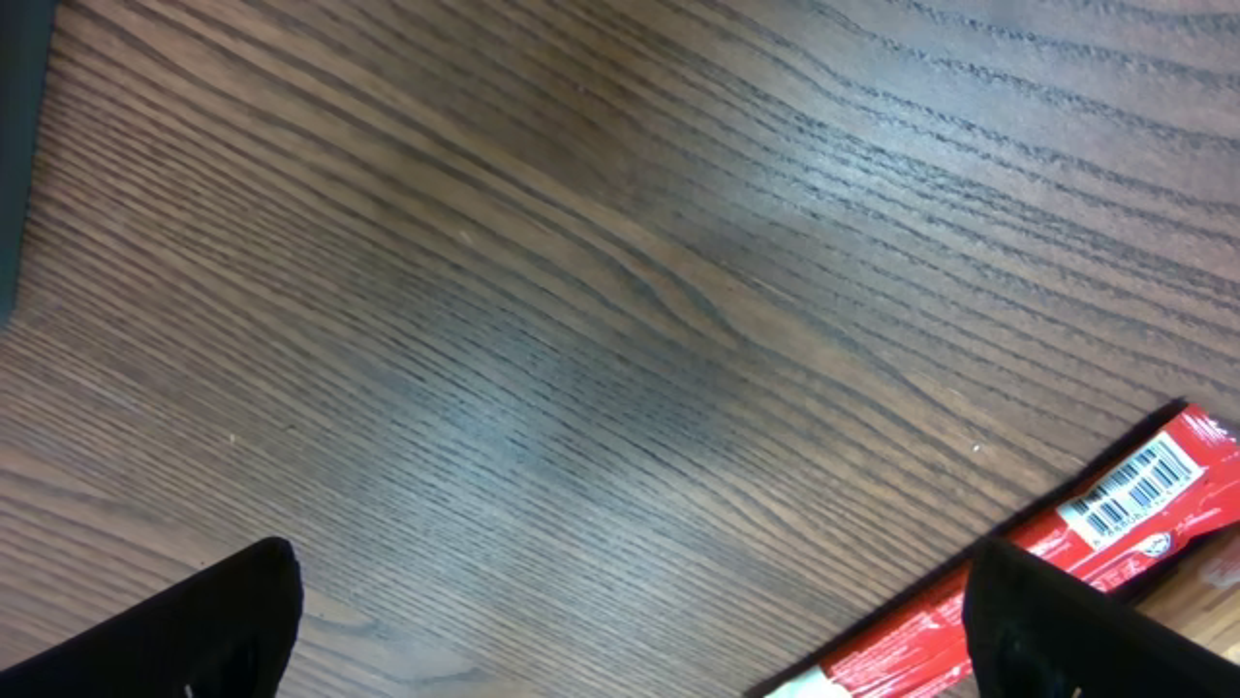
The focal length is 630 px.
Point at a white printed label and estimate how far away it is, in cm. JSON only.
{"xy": [1130, 495], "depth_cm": 16.5}
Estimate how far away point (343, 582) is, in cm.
20.8
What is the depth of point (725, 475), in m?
0.182
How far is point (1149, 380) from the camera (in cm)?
16.1
